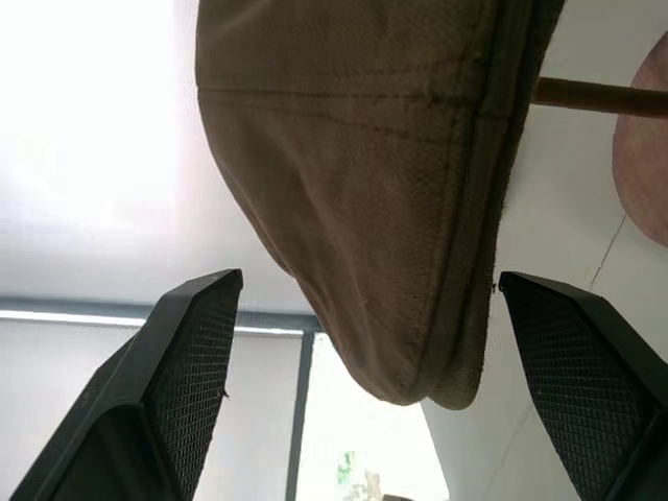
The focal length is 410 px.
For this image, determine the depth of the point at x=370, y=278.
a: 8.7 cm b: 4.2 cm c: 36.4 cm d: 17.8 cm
a
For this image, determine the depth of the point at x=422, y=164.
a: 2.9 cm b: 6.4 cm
b
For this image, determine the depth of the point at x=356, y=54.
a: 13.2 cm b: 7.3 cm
b
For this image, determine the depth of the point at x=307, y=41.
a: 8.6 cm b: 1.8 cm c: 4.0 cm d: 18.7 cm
a
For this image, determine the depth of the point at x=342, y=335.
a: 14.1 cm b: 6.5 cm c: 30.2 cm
a
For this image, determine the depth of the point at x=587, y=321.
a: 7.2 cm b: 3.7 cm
a
